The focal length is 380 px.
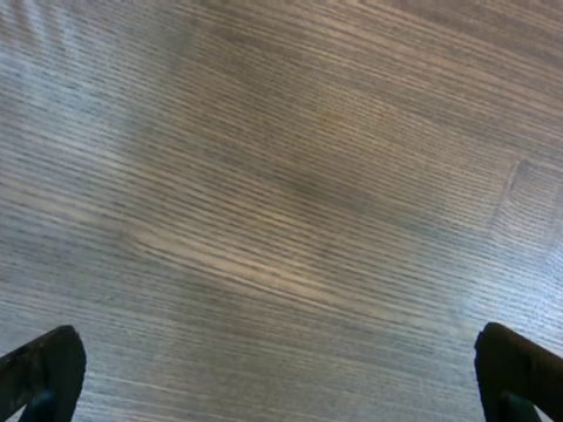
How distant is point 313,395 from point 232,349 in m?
0.046

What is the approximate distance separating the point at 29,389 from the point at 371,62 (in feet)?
0.549

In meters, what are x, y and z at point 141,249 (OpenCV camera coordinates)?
(-0.061, 0.016, 0.164)

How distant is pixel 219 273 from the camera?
170mm

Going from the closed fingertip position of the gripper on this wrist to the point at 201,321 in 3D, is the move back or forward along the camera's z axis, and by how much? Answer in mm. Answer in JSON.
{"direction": "forward", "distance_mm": 76}

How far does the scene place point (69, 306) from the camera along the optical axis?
0.162 meters

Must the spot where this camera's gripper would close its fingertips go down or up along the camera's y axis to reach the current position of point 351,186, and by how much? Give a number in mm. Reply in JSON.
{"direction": "up", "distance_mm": 45}

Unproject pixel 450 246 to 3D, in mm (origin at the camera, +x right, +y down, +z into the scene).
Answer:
(82, 17, 185)

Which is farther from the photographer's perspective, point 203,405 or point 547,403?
point 203,405

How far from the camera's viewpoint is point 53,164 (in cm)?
15.6

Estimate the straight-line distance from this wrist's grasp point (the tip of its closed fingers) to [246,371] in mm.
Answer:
91

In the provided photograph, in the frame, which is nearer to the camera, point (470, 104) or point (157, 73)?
point (157, 73)

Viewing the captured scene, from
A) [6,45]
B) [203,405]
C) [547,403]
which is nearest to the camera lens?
[547,403]

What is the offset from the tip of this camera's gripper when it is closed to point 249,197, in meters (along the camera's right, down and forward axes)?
(-0.013, -0.040, 0.074)

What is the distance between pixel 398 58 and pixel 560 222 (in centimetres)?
11.8

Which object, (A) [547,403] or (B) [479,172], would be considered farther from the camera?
(B) [479,172]

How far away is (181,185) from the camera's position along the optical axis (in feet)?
0.539

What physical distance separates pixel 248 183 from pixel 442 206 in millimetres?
94

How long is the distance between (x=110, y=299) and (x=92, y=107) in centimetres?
8.2

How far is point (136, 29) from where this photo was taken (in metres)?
0.156

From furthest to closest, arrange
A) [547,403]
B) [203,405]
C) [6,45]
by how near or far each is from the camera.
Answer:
[203,405] → [6,45] → [547,403]

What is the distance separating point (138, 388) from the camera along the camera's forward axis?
6.68 inches

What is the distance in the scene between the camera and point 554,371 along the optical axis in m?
0.068

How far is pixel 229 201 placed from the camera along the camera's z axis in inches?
6.60

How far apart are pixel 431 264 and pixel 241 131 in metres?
0.110

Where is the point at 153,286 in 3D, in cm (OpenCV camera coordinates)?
(-5.6, 3.3, 16.7)

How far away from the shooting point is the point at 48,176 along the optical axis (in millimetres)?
157
